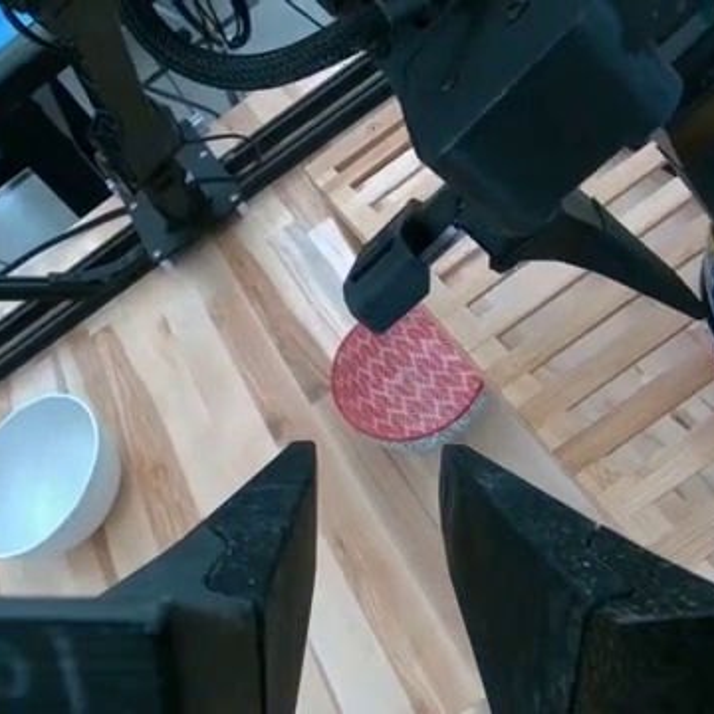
I'm aiming for the pink-red patterned bowl at (x=407, y=379): left or right from here?
a) left
b) right
Answer: b) right
What depth does the camera see the pink-red patterned bowl at (x=407, y=379) at?
a) 26 cm
b) 49 cm
c) 14 cm
Answer: b) 49 cm
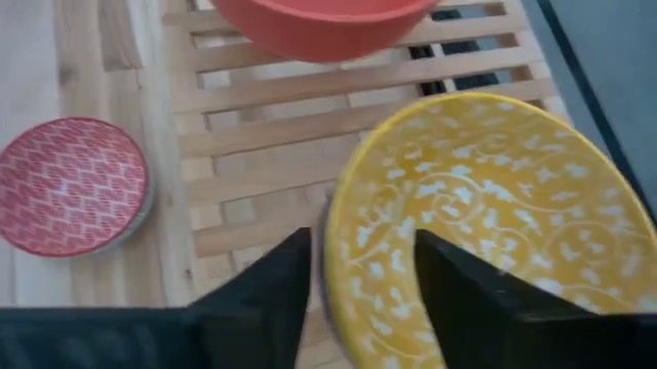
I'm aiming for the yellow bowl at (x=482, y=220): left or right from here?
a) right
b) left
Answer: a) right
What depth does the camera see the yellow bowl at (x=482, y=220) at?
a) 16 cm
b) 24 cm
Answer: a) 16 cm
